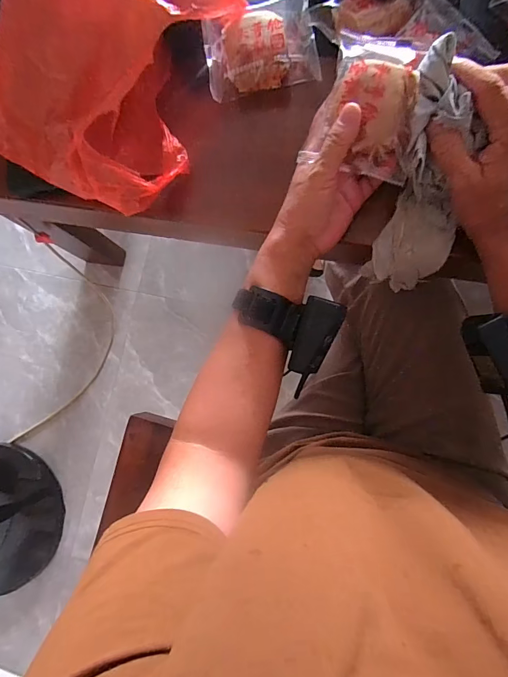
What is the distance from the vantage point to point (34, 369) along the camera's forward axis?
45.90 inches

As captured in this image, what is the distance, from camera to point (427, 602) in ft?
0.735

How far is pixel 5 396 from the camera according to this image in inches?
46.56

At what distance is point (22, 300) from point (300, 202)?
118.3 cm

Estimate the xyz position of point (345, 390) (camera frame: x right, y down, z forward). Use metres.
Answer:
(0.122, 0.069, 0.501)

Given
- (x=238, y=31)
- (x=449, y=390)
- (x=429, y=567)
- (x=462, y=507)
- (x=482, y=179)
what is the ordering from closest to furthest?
1. (x=429, y=567)
2. (x=482, y=179)
3. (x=462, y=507)
4. (x=238, y=31)
5. (x=449, y=390)

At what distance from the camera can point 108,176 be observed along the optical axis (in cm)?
37.1

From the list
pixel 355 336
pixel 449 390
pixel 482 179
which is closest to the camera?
pixel 482 179

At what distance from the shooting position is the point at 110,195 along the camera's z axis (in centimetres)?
38.6

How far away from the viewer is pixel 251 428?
330 millimetres

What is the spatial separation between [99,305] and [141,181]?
870 millimetres

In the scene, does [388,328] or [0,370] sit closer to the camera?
[388,328]

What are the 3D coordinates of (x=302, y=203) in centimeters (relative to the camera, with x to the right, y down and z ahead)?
(4.2, -11.6, 32.5)

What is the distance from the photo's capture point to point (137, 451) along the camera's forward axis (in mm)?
439

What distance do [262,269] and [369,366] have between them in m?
0.218

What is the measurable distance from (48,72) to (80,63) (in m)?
0.032

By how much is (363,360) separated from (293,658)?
368 millimetres

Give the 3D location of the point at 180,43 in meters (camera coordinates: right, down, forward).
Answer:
(-0.082, -0.328, 0.419)

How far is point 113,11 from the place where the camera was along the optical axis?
348 millimetres

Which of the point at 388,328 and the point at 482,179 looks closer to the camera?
the point at 482,179

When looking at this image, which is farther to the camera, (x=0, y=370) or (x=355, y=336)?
(x=0, y=370)

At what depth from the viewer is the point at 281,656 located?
167 millimetres

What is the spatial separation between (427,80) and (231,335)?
9.89 inches
